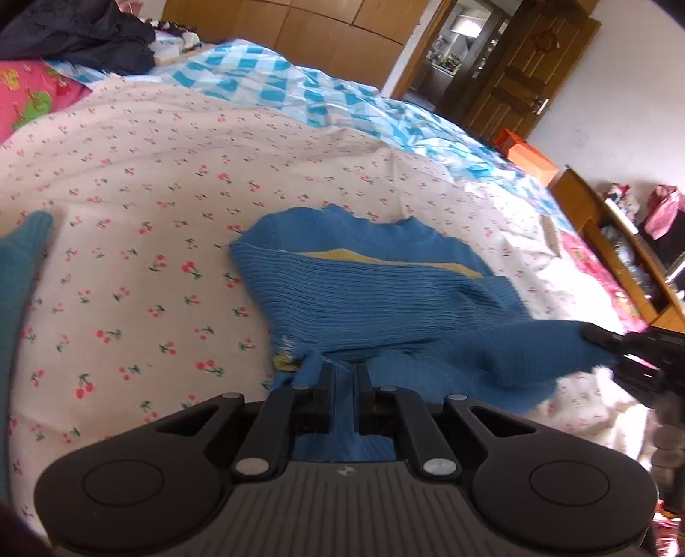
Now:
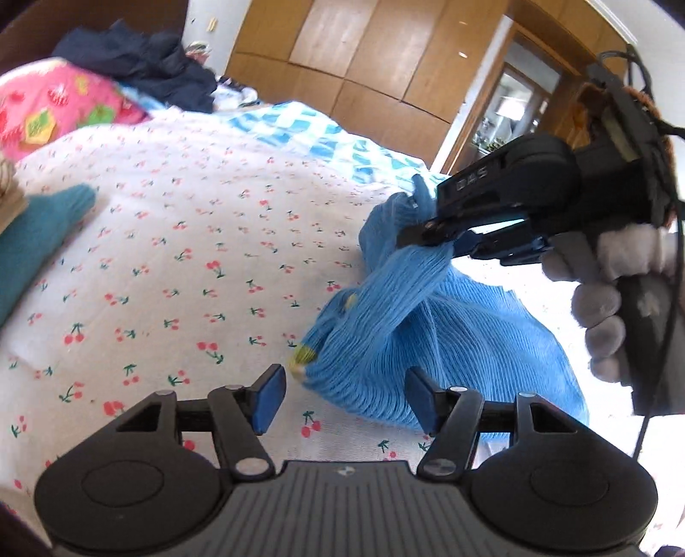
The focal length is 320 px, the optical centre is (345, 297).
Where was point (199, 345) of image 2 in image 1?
[198, 364]
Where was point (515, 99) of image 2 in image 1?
[472, 17]
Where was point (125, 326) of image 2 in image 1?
[127, 362]
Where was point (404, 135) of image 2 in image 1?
[354, 57]
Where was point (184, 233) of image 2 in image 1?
[152, 236]
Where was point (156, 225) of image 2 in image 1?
[121, 233]
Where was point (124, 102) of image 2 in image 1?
[59, 81]
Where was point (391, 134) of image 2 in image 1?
[339, 59]
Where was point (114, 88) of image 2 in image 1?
[47, 69]
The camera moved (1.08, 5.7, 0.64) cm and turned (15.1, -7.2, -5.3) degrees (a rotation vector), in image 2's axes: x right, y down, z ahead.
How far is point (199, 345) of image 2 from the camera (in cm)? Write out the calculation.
Match in image 1: (198, 364)
Lens distortion: too large to triangulate
Depth by eye ≈ 18.3 cm
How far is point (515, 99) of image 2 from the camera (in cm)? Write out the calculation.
Match in image 1: (472, 17)
Lens distortion: too large to triangulate
Depth by eye ≈ 364.1 cm
